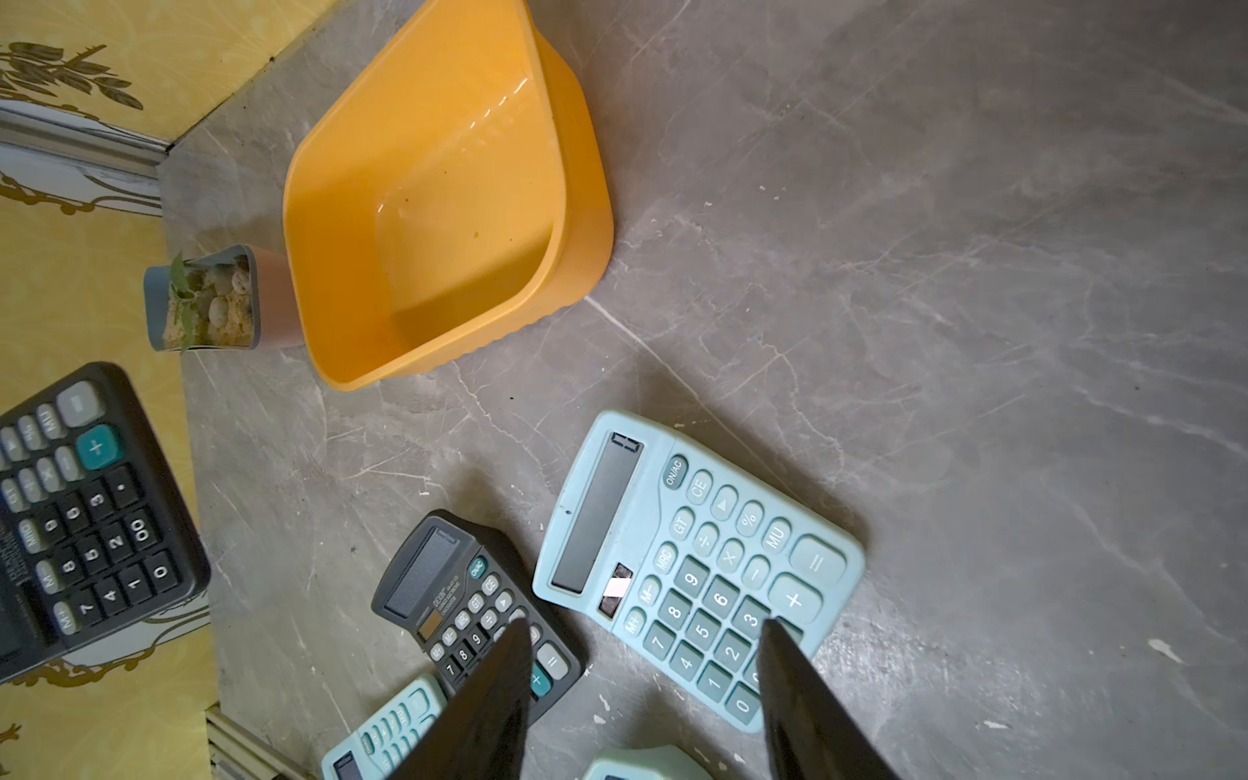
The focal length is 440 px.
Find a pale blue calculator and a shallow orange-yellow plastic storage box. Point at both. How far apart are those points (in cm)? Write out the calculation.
Pale blue calculator: pixel (682, 554), depth ≈ 23.5 cm
Shallow orange-yellow plastic storage box: pixel (448, 207), depth ≈ 33.2 cm
Gap in the image plane ≈ 27.0 cm
Depth gap = 33.2 - 23.5 = 9.7 cm
Distance = √(gap in the image plane² + depth gap²) = √(27.0² + 9.7²) = 28.7 cm
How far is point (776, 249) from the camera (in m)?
0.23
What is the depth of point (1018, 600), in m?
0.19
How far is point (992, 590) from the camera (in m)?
0.19
